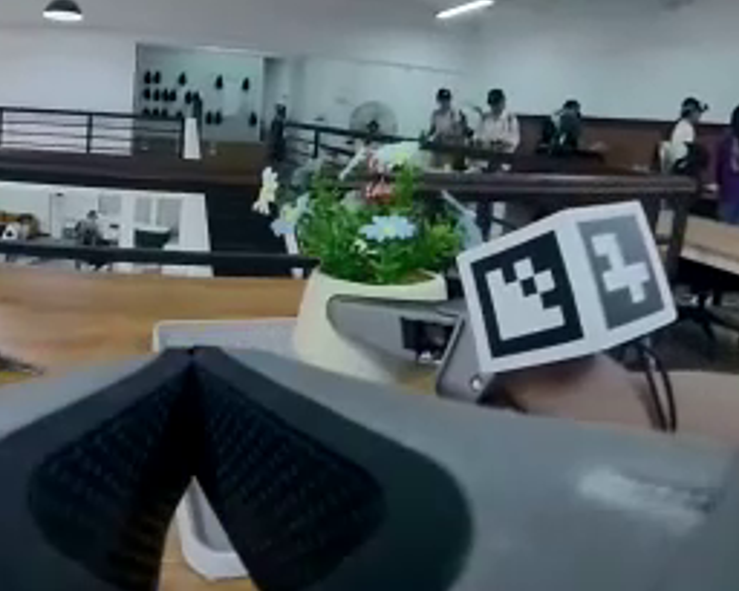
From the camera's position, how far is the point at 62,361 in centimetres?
52.9

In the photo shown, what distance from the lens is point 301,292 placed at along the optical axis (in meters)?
0.967

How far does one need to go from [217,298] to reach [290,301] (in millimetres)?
148

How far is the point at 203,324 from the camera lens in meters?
0.683

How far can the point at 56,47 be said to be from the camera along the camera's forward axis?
4.983 m

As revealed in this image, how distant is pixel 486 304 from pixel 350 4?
832.1 cm

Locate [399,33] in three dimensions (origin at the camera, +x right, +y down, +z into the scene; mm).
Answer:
(854, -4718, 7410)

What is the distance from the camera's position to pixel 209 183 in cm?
96.4

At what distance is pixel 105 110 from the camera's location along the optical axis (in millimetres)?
5929

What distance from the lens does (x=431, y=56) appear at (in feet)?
25.173

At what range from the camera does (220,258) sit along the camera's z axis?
3.522ft

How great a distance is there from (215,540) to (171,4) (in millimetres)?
7590

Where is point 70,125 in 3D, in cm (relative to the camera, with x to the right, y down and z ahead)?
(-493.6, -265.2, 576.7)

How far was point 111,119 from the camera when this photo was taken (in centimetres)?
606.9

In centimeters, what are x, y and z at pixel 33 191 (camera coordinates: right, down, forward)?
(-577.5, -148.1, 600.4)

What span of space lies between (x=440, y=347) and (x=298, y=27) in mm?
7926
